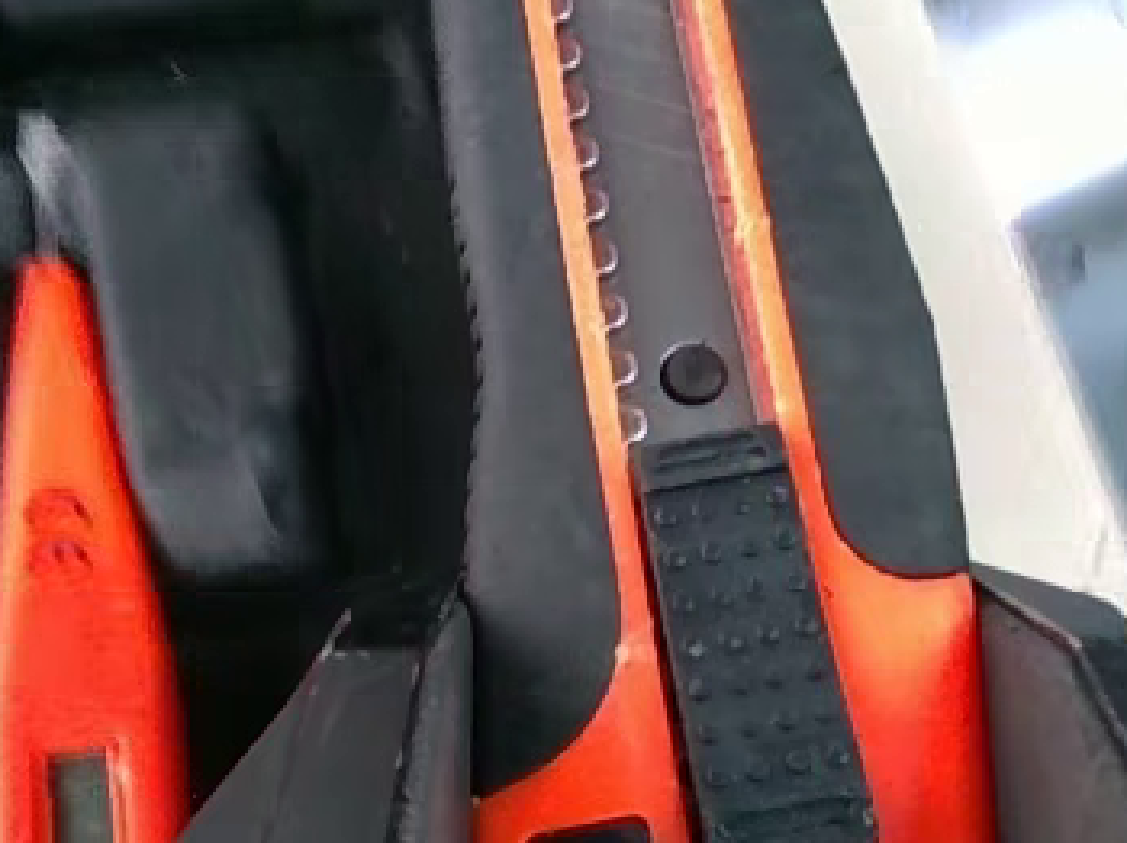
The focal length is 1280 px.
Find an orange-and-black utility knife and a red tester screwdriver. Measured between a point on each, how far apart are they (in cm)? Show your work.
Orange-and-black utility knife: pixel (732, 828), depth ≈ 9.0 cm
Red tester screwdriver: pixel (82, 757), depth ≈ 10.9 cm
Offset across the image ≈ 5.4 cm
Depth offset = 10.9 - 9.0 = 1.9 cm
Total distance = √(offset across the image² + depth offset²) = √(5.4² + 1.9²) = 5.7 cm
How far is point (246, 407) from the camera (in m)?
0.12
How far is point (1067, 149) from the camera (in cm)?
35.7
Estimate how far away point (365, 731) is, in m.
0.08
